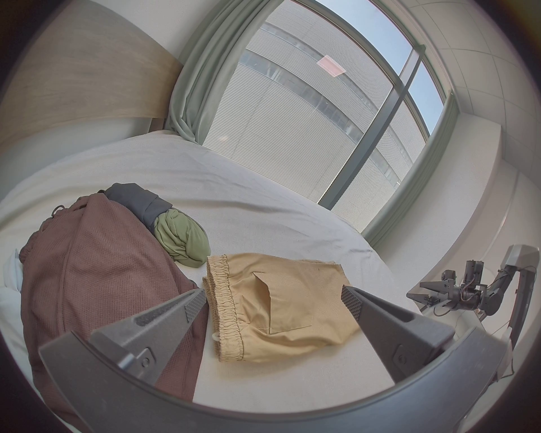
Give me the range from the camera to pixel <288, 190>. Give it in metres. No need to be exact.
Depth: 1.18 m.
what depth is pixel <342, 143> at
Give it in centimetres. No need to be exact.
About 123 cm.
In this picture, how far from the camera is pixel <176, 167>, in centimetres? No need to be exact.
I'd say 50 cm.
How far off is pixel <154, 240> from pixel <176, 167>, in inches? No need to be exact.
Just about 16 in.
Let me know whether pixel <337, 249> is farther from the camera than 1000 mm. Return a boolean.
false
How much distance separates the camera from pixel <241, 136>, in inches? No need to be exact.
That's 41 in.
